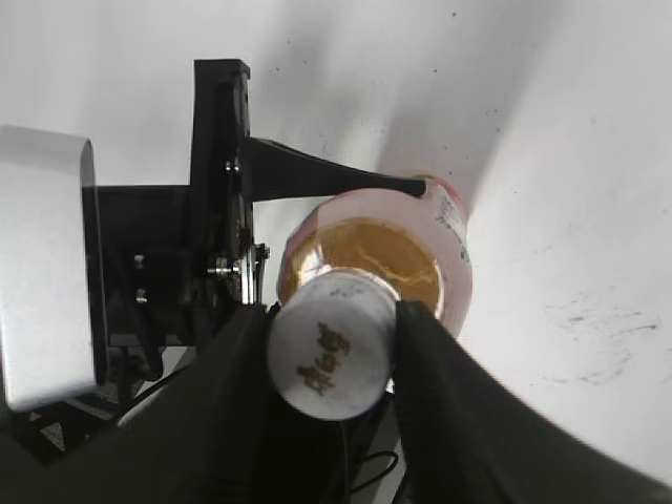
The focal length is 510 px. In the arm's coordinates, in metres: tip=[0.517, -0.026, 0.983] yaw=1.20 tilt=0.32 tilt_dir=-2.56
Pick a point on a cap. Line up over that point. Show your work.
Cap: pixel (330, 340)
Where the gripper would land: (333, 340)
Offset right in the picture ~ 0.002 m
Offset up in the picture ~ 0.005 m
Picture right, in the arm's axes = (cos(yaw), sin(yaw)) = (cos(1.20), sin(1.20)) = (0.362, 0.932)
Picture up, in the arm's axes = (-sin(yaw), cos(yaw)) = (-0.932, 0.362)
Move = offset right * picture right + offset up * picture up = 0.002 * (0.362, 0.932) + 0.005 * (-0.932, 0.362) = (-0.004, 0.004) m
Goal = tip + move = (0.517, -0.026) + (-0.004, 0.004) = (0.513, -0.022) m
Distance to move = sqrt((-0.004)**2 + 0.004**2) = 0.006 m
Lined up before the move (within 0.02 m)? 0.006 < 0.02, so yes
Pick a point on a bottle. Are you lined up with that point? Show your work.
Bottle: pixel (372, 249)
Where the gripper would land: (333, 340)
Offset right in the picture ~ 0.003 m
Offset up in the picture ~ 0.013 m
Picture right, in the arm's axes = (cos(yaw), sin(yaw)) = (cos(1.20), sin(1.20)) = (0.362, 0.932)
Picture up, in the arm's axes = (-sin(yaw), cos(yaw)) = (-0.932, 0.362)
Move = offset right * picture right + offset up * picture up = 0.003 * (0.362, 0.932) + 0.013 * (-0.932, 0.362) = (-0.011, 0.008) m
Goal = tip + move = (0.517, -0.026) + (-0.011, 0.008) = (0.506, -0.018) m
Distance to move = sqrt((-0.011)**2 + 0.008**2) = 0.014 m
Lined up (within 0.02 m)? 0.014 < 0.02, so yes
